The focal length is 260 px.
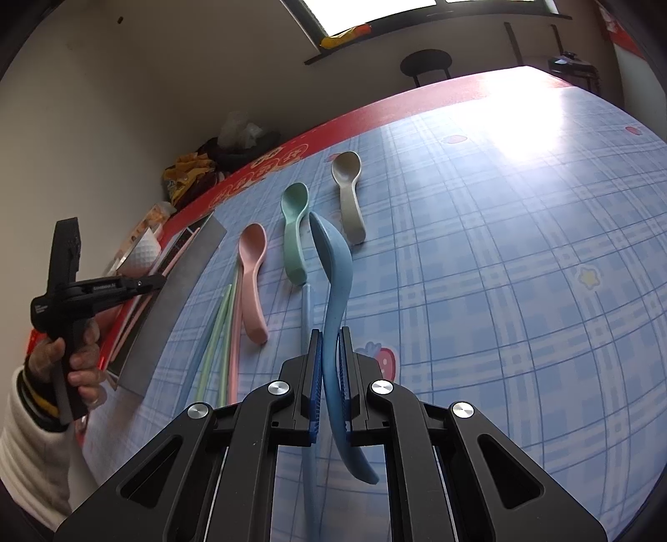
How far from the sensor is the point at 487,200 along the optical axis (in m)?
0.159

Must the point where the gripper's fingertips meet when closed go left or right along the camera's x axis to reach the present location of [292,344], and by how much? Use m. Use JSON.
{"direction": "left", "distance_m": 0.026}

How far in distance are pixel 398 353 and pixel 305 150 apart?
1.435 feet

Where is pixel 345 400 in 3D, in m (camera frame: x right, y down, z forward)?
(0.005, 0.038, 0.074)

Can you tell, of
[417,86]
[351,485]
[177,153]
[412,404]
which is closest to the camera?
[412,404]

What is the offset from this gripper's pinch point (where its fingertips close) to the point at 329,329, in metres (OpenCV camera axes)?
(-0.001, -0.013, -0.017)

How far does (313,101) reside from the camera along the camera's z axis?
1059mm

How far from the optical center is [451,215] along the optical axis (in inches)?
6.65

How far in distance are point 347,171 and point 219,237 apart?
0.699 ft

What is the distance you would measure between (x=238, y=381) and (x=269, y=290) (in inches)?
3.27

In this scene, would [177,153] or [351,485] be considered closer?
[351,485]

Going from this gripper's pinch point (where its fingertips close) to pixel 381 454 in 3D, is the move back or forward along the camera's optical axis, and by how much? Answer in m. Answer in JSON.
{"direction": "back", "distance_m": 0.031}

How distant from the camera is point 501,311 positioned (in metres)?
0.111

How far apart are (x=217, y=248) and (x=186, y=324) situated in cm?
13.2

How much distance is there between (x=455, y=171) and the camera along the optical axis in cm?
19.8

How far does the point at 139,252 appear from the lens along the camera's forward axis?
499 mm

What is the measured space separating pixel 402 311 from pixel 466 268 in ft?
0.153

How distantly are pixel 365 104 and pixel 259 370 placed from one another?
50.32 inches

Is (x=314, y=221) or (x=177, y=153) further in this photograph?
(x=177, y=153)

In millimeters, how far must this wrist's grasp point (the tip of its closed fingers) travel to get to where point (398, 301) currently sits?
50

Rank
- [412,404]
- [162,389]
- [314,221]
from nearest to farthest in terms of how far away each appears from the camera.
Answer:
1. [412,404]
2. [314,221]
3. [162,389]

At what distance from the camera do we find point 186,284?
11.84 inches

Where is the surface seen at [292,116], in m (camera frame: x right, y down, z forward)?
(-0.184, -0.821, 1.127)

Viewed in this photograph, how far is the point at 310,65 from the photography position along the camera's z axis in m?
0.916

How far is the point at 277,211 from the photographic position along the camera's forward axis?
0.322 m

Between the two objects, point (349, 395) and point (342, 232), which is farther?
point (342, 232)

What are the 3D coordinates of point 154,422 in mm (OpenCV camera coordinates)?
(-179, 149, 187)
